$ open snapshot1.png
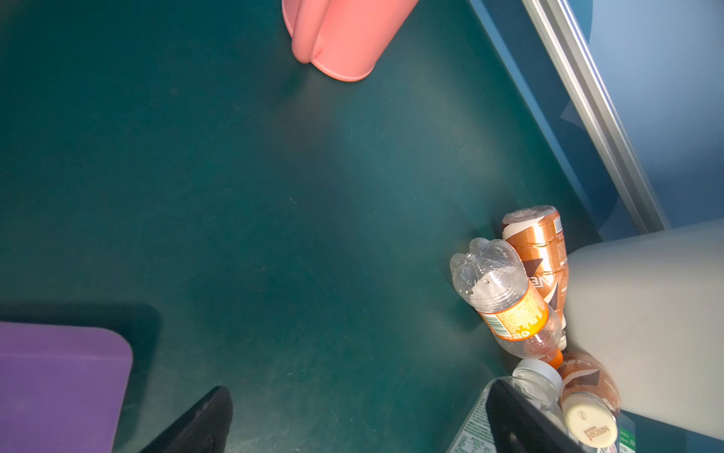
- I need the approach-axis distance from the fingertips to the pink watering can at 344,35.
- 17.4 cm.
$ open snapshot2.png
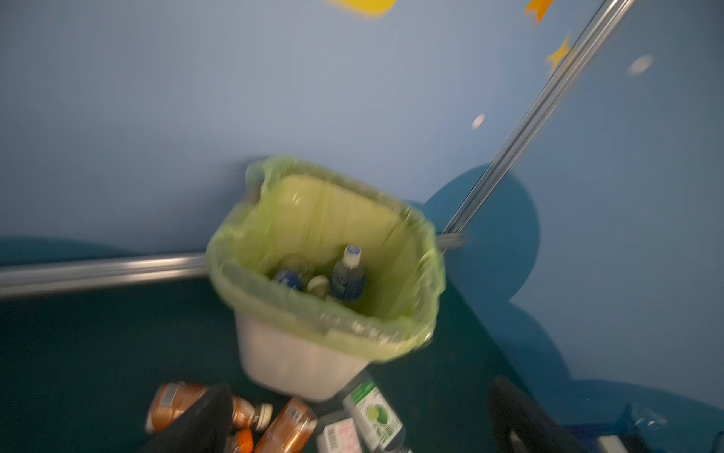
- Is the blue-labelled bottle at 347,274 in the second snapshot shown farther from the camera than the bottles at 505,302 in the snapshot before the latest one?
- Yes.
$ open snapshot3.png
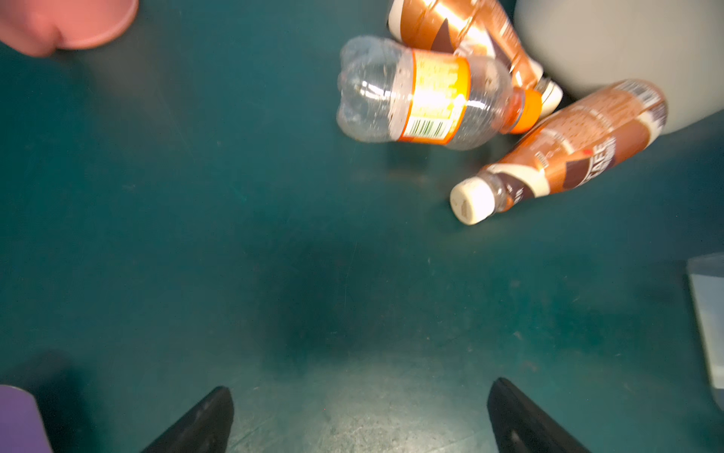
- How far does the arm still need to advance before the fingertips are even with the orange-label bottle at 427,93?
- 13.0 cm.
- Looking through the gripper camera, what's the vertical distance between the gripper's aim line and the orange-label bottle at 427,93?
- Up by 9.6 cm.
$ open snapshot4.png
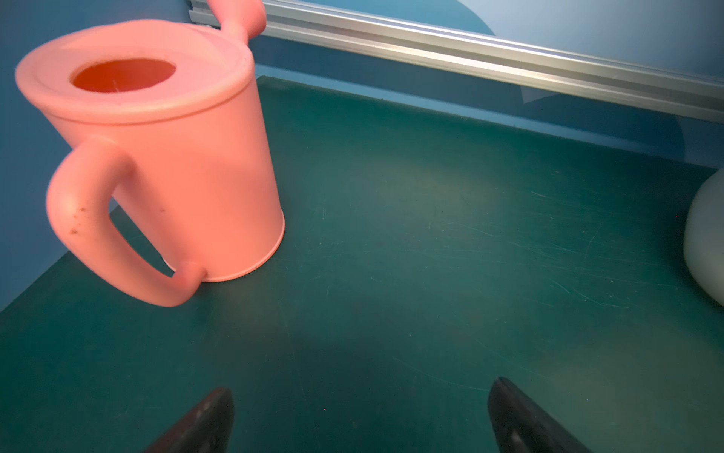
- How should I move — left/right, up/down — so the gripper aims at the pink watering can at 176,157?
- Left by 7.6 cm, up by 7.1 cm.
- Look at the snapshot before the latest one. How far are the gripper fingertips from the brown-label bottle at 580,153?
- 21.6 cm.
